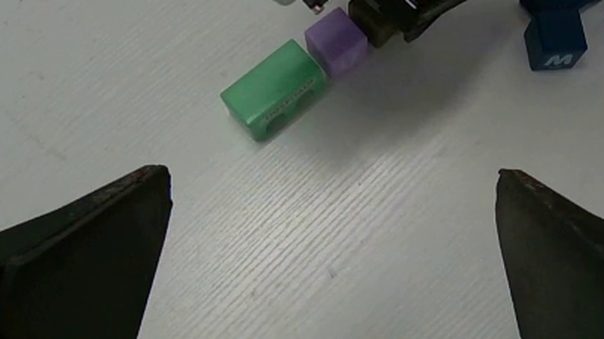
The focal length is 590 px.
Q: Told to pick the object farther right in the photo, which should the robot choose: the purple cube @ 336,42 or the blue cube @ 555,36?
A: The blue cube.
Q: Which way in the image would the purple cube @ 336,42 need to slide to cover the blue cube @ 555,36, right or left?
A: Right.
